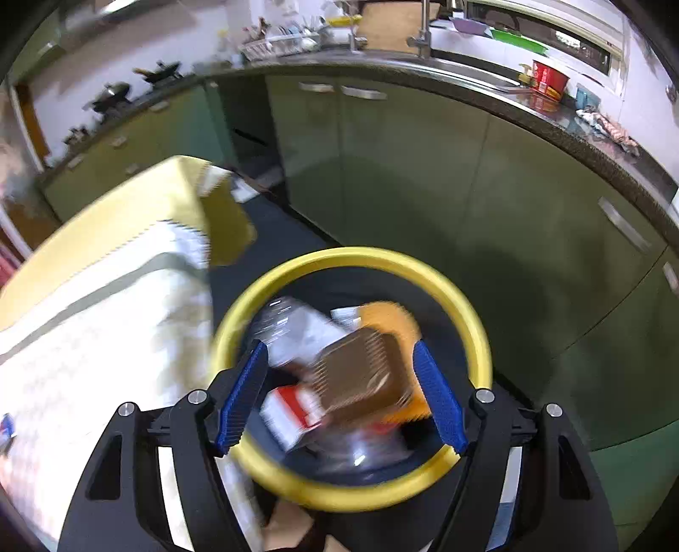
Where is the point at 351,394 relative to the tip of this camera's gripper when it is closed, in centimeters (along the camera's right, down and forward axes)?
(0.8, 3.6, 2.7)

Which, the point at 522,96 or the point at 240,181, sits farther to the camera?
the point at 240,181

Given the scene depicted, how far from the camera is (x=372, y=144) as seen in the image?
60.9cm

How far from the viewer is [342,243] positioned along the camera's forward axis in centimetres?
108.4

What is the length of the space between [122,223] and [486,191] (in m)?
0.62

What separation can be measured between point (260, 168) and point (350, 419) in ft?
4.59

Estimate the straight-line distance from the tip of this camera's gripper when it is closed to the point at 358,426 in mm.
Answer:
80

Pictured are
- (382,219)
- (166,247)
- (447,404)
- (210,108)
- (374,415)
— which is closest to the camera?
(447,404)

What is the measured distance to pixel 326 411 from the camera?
15.8 cm

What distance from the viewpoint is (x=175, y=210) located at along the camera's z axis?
0.26 metres

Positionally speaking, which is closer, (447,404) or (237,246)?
(447,404)

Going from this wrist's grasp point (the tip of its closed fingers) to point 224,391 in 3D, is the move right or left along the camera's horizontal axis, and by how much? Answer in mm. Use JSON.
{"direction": "left", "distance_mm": 40}

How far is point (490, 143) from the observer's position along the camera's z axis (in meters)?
0.37

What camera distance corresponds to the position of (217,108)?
4.085 feet

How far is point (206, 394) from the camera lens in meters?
0.07

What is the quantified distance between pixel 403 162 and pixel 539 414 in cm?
61.3

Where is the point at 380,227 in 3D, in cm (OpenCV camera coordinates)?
(13.7, -16.5, 81.4)

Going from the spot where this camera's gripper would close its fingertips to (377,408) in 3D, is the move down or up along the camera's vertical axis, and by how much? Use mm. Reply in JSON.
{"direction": "down", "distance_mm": 48}

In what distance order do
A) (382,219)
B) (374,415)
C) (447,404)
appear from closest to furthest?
(447,404)
(374,415)
(382,219)

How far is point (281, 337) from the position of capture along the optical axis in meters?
0.21

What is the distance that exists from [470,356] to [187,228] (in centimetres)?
31.8

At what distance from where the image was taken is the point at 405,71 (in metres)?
0.40

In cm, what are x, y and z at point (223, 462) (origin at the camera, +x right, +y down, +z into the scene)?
(-9.0, 14.5, 15.6)

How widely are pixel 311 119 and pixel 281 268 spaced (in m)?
0.68

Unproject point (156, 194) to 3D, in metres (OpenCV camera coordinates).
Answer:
(-0.244, -0.116, 0.279)

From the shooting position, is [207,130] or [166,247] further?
[207,130]

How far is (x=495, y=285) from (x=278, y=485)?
24.11 inches
